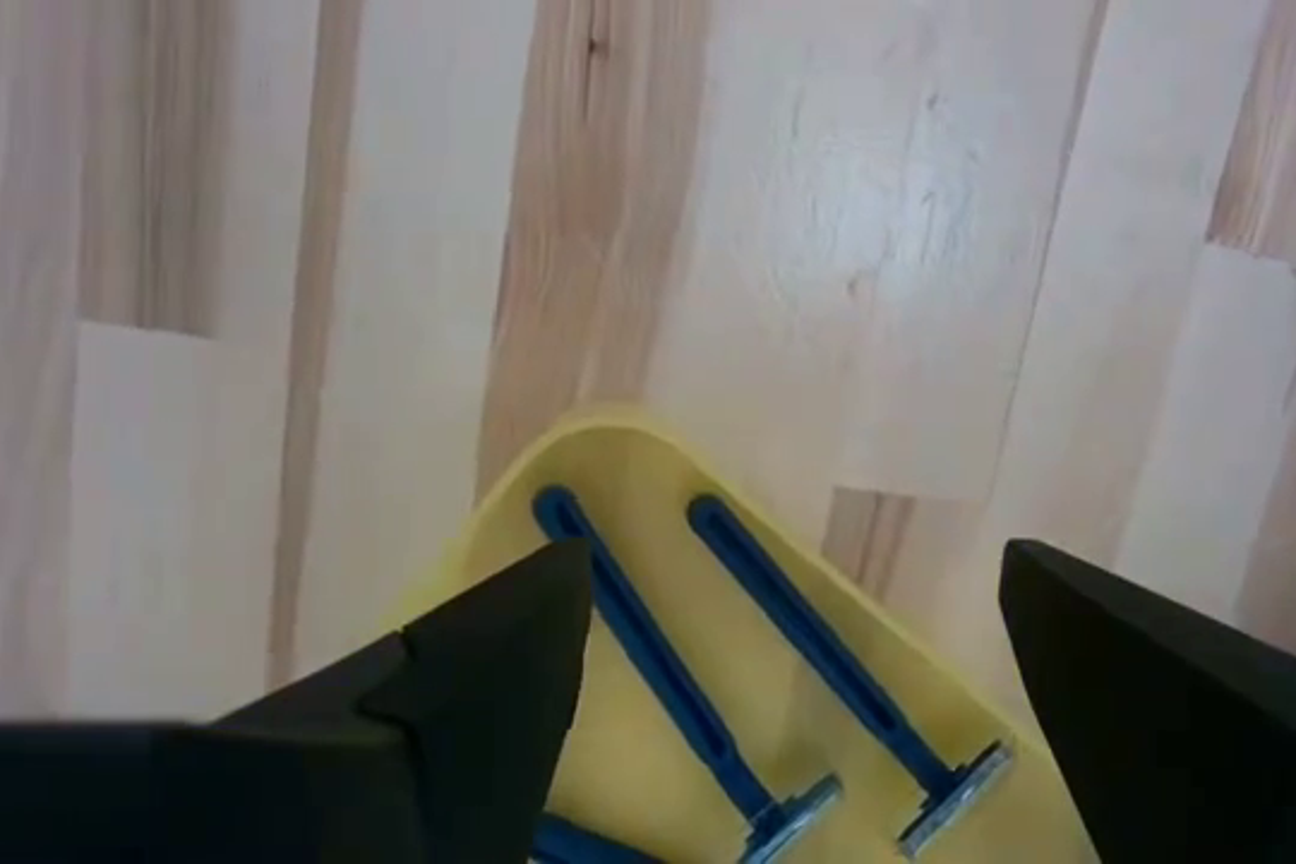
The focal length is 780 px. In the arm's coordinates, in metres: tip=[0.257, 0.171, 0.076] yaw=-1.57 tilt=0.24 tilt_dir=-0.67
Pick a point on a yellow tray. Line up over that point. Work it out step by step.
Yellow tray: pixel (654, 519)
Spot straight below the gripper: (717, 448)
Offset right in the image ~ -0.016 m
Offset up in the image ~ -0.018 m
Image right, in the arm's axes = (cos(yaw), sin(yaw)) = (cos(-1.57), sin(-1.57)) = (0.001, -1.000)
Image up, in the arm's axes = (-sin(yaw), cos(yaw)) = (1.000, 0.001)
Move = offset right * image right + offset up * image up = -0.016 * (0.001, -1.000) + (-0.018) * (1.000, 0.001) = (-0.018, 0.016) m
New position = tip + move = (0.257, 0.171) + (-0.018, 0.016) = (0.239, 0.187) m
Distance to move = sqrt((-0.018)**2 + 0.016**2) = 0.024 m
Lined up already (within 0.02 m)? 0.024 >= 0.02, so no
